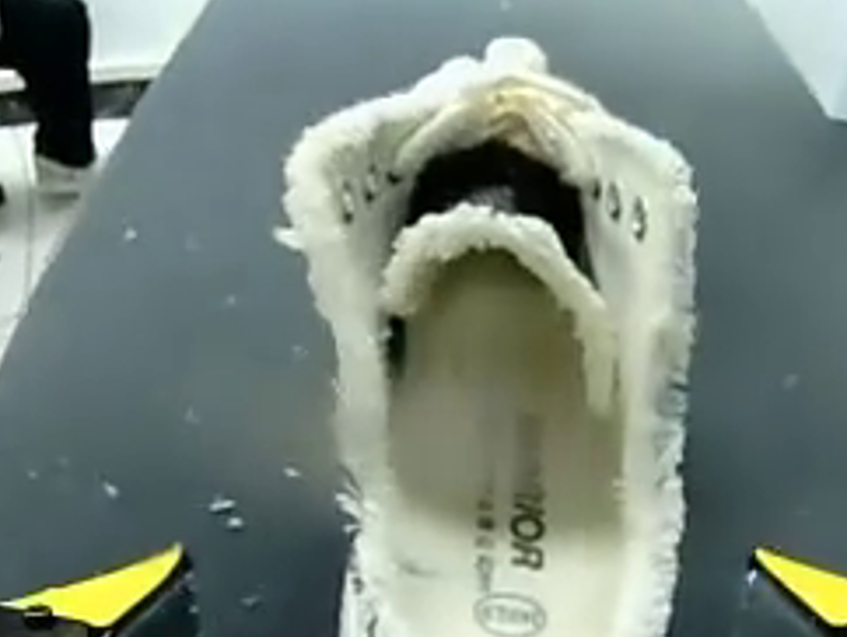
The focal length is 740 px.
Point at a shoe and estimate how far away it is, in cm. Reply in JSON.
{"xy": [491, 323], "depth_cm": 21.8}
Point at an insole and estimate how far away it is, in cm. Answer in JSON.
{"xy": [491, 509], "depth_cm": 18.5}
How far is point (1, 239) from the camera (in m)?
1.393
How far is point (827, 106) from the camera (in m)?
0.399
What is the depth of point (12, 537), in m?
0.189
